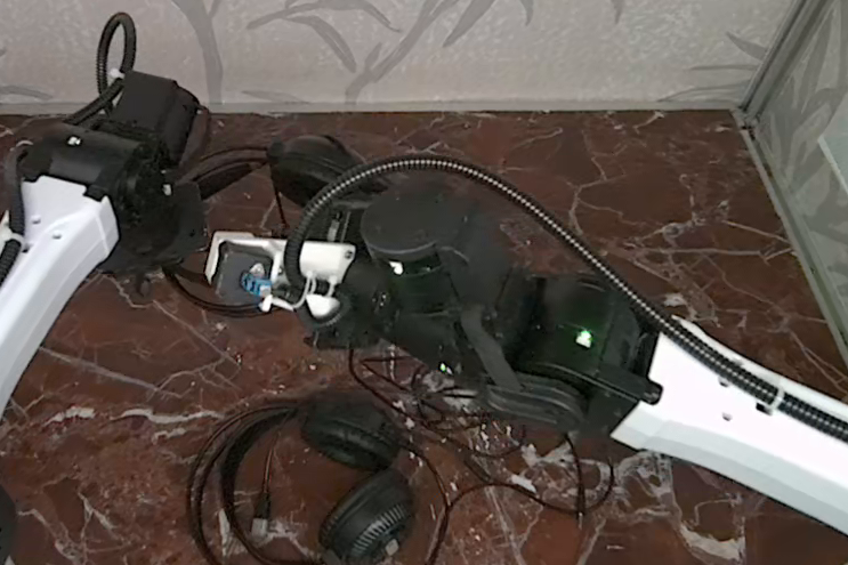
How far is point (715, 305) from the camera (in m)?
1.031
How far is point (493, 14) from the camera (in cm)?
116.0
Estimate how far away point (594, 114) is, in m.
1.239
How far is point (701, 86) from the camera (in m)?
1.262
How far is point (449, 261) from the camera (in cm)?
43.6
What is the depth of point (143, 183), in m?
0.596
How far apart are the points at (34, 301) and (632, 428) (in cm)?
34.8
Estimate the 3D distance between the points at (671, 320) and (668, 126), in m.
0.848
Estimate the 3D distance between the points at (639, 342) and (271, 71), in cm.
83.9
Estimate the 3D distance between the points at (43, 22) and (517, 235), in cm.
70.2
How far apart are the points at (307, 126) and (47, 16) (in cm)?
39.2
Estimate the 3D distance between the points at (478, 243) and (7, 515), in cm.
31.2
